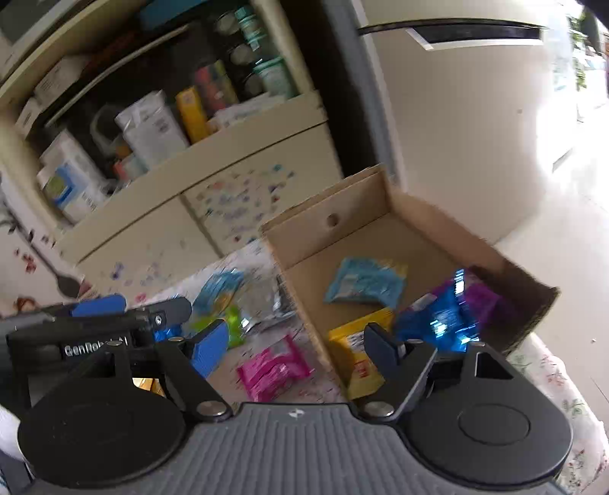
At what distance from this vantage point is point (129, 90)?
1.081 feet

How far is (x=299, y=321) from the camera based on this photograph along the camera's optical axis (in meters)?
0.329

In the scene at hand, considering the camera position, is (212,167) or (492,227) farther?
(492,227)

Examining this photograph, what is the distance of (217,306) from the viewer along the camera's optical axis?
387 mm

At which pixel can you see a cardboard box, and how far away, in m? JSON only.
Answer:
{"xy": [343, 202], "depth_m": 0.338}

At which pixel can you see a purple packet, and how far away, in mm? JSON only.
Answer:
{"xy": [483, 299], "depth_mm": 198}

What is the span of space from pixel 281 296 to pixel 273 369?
9.5 cm

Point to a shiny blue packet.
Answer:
(438,316)

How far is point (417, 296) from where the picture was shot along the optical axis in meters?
0.275

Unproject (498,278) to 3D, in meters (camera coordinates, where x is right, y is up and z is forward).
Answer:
(0.182, -0.016, 0.215)

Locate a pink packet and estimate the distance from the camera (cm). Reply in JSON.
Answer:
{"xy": [272, 368], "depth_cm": 27.5}

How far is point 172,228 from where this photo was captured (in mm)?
418

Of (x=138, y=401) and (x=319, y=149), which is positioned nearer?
(x=138, y=401)

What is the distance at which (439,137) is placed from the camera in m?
0.336

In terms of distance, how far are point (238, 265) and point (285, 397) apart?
24.1 centimetres

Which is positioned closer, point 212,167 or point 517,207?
point 212,167

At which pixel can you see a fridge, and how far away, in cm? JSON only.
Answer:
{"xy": [457, 114], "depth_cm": 31.6}

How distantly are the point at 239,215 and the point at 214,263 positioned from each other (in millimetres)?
102

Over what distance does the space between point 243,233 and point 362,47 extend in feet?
1.124

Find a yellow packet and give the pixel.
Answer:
(358, 350)

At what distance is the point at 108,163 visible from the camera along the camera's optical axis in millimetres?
385

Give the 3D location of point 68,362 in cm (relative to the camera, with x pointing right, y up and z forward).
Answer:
(-10.8, -4.7, 9.2)

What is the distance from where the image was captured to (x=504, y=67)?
269 mm
